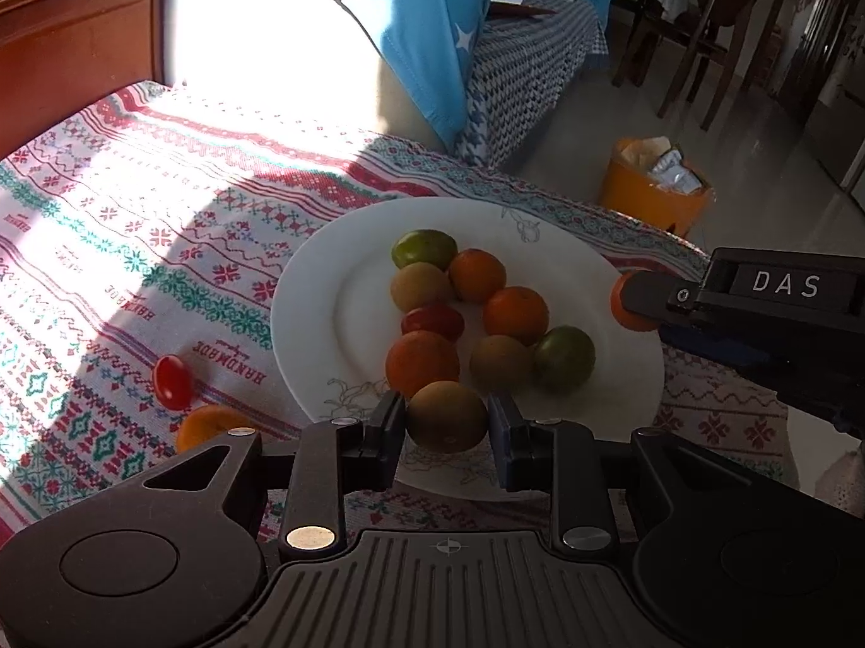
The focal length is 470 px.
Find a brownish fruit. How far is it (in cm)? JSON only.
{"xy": [447, 417], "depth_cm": 13.4}
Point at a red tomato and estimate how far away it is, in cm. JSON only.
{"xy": [436, 318], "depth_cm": 21.9}
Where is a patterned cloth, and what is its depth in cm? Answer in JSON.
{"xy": [142, 232], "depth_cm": 24.0}
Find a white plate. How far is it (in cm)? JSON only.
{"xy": [335, 318], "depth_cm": 22.7}
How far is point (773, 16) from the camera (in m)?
3.052
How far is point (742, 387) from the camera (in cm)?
22.6
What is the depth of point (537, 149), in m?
1.217
